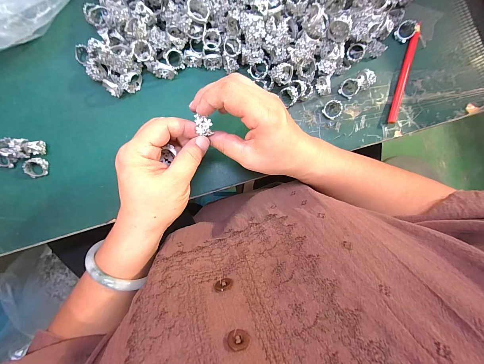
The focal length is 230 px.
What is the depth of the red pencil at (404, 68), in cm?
31.0
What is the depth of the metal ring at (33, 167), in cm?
27.1
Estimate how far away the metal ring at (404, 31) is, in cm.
31.1
